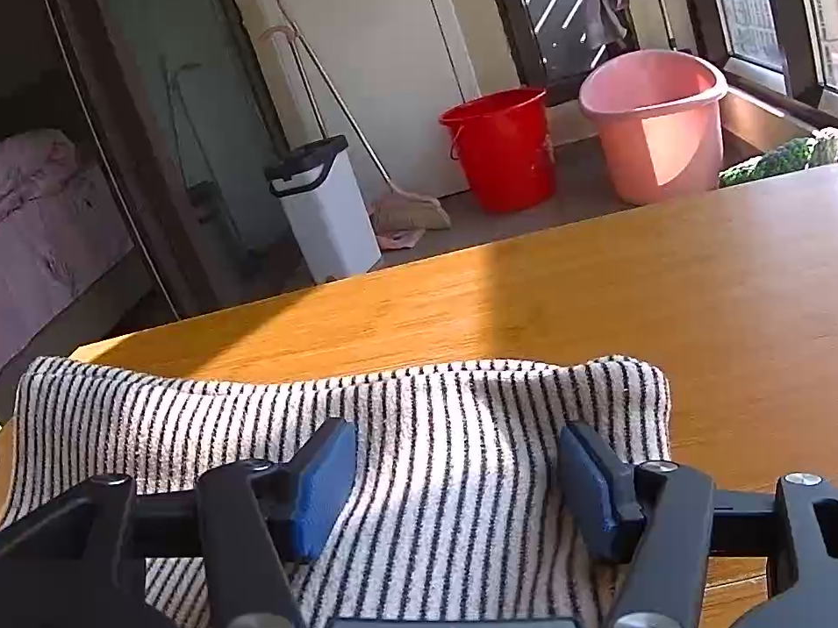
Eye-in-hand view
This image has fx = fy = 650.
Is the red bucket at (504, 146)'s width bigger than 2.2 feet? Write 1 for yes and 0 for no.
0
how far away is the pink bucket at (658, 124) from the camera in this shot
5.2 feet
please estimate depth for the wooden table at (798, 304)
0.8 feet
